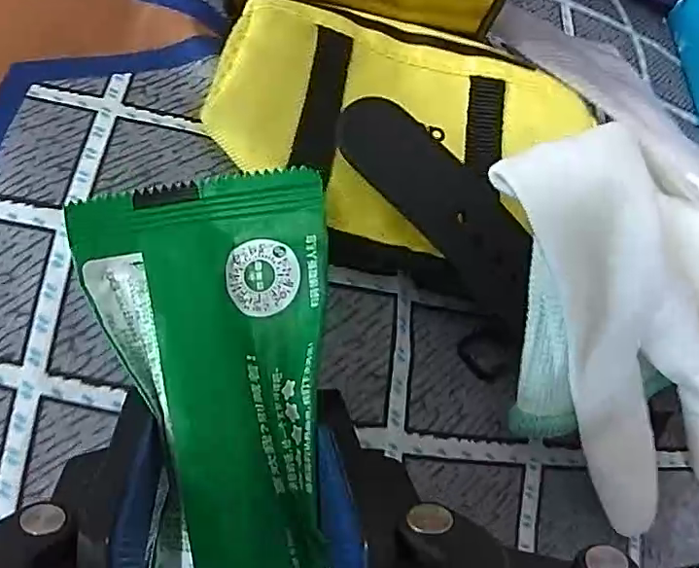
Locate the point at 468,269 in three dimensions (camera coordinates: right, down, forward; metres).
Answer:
(0.028, -0.003, 0.140)

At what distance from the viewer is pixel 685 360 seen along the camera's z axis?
138mm

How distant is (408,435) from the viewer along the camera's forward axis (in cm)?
14.2

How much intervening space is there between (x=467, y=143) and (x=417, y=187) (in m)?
0.032

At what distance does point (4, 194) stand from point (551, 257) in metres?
0.132

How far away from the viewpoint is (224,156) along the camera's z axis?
0.155m

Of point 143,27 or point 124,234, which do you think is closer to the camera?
point 124,234

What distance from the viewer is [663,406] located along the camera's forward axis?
16.3 cm

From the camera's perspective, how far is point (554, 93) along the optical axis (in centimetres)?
16.2

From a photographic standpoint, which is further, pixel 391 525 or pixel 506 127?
pixel 506 127

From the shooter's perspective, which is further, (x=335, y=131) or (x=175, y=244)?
(x=335, y=131)

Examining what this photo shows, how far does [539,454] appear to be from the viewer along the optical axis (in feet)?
0.500

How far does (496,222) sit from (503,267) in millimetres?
11

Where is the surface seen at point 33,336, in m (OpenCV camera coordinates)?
(-0.071, 0.013, 0.122)

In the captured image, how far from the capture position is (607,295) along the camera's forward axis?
13.7 centimetres

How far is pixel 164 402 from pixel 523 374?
0.282 ft

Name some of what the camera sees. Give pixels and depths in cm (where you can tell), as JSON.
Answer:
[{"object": "yellow bag", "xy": [397, 105]}, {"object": "green packet", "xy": [242, 281], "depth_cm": 10.5}, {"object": "white glove", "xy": [660, 300], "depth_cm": 13.8}]

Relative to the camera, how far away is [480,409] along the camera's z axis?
15.1 cm
